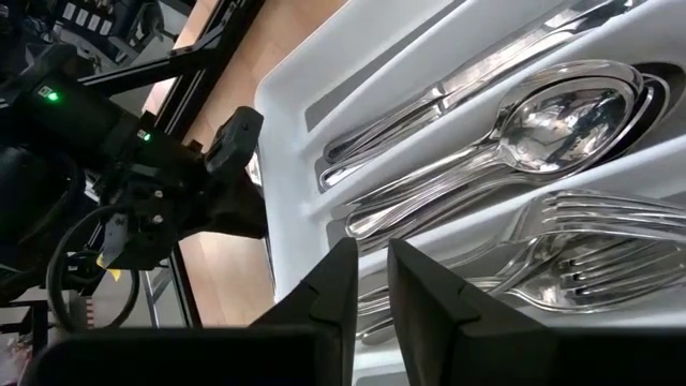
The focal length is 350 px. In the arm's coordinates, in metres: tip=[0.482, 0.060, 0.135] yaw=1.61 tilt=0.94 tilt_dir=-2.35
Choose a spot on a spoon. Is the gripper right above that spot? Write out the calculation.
Spoon: at (561, 128)
Going straight down, the gripper lands at: (498, 268)
Offset right in the image ≈ 0.042 m
Offset up in the image ≈ 0.060 m
Image right, in the arm's axes = (cos(yaw), sin(yaw)) = (cos(1.61), sin(1.61)) = (-0.039, 0.999)
Image up, in the arm's axes = (-sin(yaw), cos(yaw)) = (-0.999, -0.039)
Move = offset right × image right + offset up × image up = 0.042 × (-0.039, 0.999) + 0.060 × (-0.999, -0.039) = (-0.062, 0.040) m
Goal = tip + move = (0.482, 0.060) + (-0.062, 0.040) = (0.420, 0.100) m
Length of the move = √((-0.062)² + 0.040²) = 0.074 m
Lined up (within 0.02 m)? 0.074 ≥ 0.02, so no
